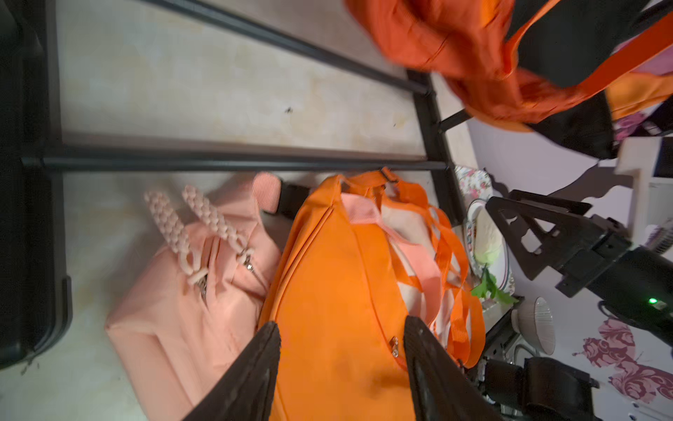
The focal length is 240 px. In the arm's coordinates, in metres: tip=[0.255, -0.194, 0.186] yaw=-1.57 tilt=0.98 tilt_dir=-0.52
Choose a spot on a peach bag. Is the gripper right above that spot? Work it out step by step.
Peach bag: pixel (181, 326)
Where the gripper would land: (247, 312)
Offset right in the image ~ -0.044 m
Offset up in the image ~ -0.007 m
Image right, in the arm's axes = (cos(yaw), sin(yaw)) = (cos(-1.57), sin(-1.57)) = (0.001, -1.000)
Image up, in the arm's axes = (-sin(yaw), cos(yaw)) = (1.000, 0.001)
Move = offset right * image right + offset up * image up = -0.044 * (0.001, -1.000) + (-0.007) * (1.000, 0.001) = (-0.007, 0.044) m
Goal = tip + move = (0.255, -0.194) + (-0.007, 0.044) = (0.248, -0.150) m
Length of the move = sqrt((-0.007)**2 + 0.044**2) = 0.045 m
Lined up (within 0.02 m)? 0.045 >= 0.02, so no
